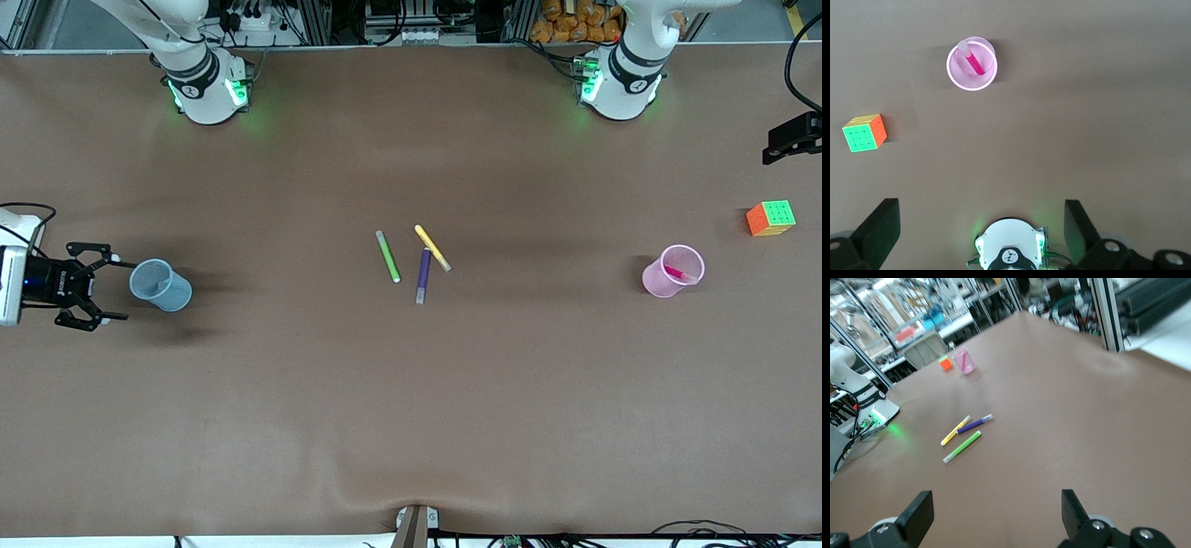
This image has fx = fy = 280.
forward distance from the fingertips along the approach axis to the bright magenta-pink marker at column 969, row 60:
0.37 metres
the bright magenta-pink marker at column 969, row 60 lateral offset from jaws:
left 0.05 metres
Vertical direction from the gripper's centerline to the bright magenta-pink marker at column 969, row 60 in wrist view:
up
